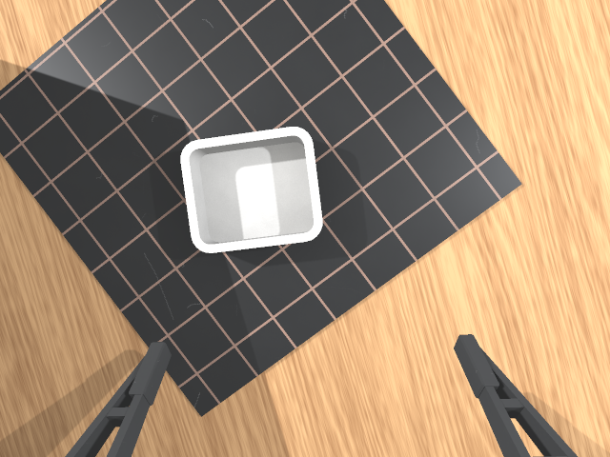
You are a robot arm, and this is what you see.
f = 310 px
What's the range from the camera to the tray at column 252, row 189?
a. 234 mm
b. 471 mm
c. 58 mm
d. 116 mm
a

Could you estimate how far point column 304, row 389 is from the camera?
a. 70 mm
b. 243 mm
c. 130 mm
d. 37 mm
b

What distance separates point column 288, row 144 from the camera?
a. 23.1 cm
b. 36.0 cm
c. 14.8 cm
a

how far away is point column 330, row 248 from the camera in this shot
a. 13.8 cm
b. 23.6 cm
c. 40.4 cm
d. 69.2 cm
b

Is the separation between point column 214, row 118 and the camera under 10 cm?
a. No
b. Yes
a

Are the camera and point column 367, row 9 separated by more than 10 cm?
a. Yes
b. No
a

